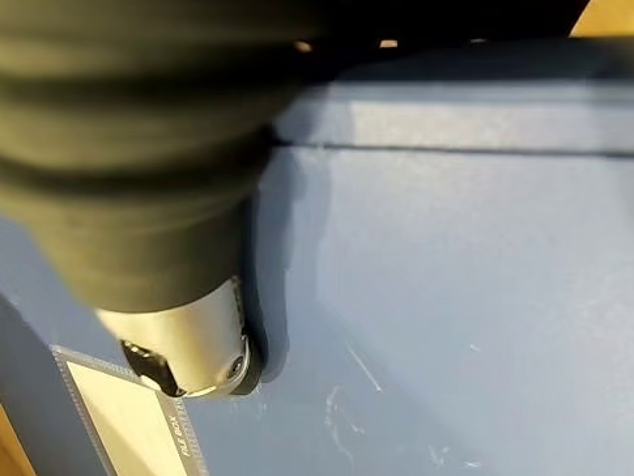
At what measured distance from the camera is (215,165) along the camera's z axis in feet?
0.243

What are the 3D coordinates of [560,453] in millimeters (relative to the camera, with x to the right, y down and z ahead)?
(54, 47, 87)

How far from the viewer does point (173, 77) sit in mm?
63

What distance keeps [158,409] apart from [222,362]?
65 mm

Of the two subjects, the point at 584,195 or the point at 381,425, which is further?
the point at 381,425

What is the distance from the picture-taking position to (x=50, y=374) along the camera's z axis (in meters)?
0.182

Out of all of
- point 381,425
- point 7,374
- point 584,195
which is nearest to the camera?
point 584,195

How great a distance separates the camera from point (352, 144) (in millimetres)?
78

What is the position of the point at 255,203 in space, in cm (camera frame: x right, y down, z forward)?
(-1.3, -0.7, 8.7)

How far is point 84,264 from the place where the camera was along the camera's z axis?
0.085m

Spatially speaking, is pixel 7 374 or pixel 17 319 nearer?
pixel 17 319

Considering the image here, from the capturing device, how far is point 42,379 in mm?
188

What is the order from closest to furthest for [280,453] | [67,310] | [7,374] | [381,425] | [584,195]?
[584,195], [381,425], [280,453], [67,310], [7,374]

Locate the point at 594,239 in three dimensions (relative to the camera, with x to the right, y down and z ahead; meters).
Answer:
(0.048, 0.000, 0.069)

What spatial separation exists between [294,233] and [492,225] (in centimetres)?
3.9

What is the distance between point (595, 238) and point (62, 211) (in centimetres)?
9.2

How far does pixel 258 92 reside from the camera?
0.070 m

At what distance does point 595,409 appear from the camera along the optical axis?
80 millimetres

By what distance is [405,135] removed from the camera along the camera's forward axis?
74 mm

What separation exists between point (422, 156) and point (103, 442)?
0.635ft

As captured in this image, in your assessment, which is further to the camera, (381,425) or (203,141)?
(381,425)

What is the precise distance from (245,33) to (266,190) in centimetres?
3.0
